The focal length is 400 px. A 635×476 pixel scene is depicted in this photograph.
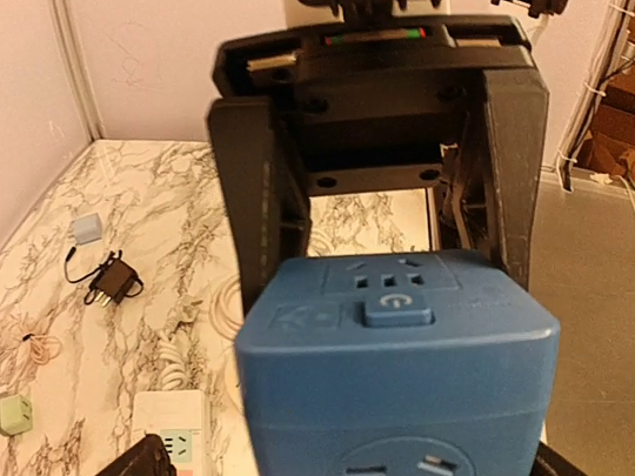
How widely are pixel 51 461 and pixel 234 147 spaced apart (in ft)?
1.46

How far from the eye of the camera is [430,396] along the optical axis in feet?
0.20

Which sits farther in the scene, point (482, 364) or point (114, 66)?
point (114, 66)

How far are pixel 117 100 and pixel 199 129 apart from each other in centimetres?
20.7

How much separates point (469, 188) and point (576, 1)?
649mm

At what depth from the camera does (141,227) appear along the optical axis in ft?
1.91

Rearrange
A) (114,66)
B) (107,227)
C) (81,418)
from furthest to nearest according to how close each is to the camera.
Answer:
(114,66) > (107,227) > (81,418)

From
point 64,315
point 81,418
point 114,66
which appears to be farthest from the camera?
point 114,66

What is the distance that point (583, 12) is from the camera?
1.606ft

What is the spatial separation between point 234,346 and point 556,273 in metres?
0.59

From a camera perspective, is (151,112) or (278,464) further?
(151,112)

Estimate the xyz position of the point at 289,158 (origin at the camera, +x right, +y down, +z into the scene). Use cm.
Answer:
(-0.8, -2.4, 11.9)

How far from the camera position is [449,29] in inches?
4.23

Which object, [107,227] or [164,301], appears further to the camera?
[107,227]

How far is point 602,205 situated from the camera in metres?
0.64

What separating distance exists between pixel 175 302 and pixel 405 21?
455 millimetres

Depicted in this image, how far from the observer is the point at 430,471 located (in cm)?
6.5

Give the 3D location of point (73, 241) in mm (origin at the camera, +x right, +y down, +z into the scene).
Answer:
(-395, 2, 562)

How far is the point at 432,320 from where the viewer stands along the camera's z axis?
0.218 ft

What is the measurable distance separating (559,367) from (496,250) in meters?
0.44

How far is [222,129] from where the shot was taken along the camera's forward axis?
0.337 ft

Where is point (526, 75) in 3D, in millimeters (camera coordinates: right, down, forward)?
(57, -45, 93)

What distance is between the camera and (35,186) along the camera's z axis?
0.65 metres
